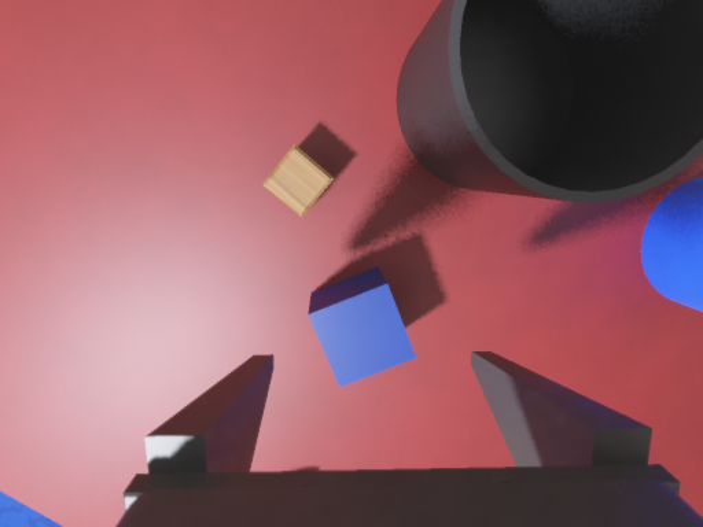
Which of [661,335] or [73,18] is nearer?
[73,18]

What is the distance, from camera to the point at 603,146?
170mm

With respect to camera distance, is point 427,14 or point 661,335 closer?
point 427,14

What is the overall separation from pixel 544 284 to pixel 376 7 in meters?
0.153

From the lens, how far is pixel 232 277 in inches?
8.58

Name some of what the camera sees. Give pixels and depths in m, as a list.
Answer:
- mug (555, 95): 0.205 m
- cube (359, 327): 0.189 m

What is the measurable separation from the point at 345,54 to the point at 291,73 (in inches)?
1.00

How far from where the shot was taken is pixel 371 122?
8.14 inches

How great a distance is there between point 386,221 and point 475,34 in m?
0.091

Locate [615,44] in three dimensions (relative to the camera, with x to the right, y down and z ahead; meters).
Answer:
(0.100, -0.083, 0.170)

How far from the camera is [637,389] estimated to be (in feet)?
0.790

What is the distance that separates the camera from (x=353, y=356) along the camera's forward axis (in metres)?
0.191

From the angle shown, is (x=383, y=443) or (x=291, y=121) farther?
(x=383, y=443)

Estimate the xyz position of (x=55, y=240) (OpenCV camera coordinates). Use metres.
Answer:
(-0.139, -0.011, 0.210)

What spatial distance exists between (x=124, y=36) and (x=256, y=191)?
3.37 inches

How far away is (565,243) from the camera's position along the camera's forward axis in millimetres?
223

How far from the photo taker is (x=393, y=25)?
0.199m

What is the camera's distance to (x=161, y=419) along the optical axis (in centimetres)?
23.0
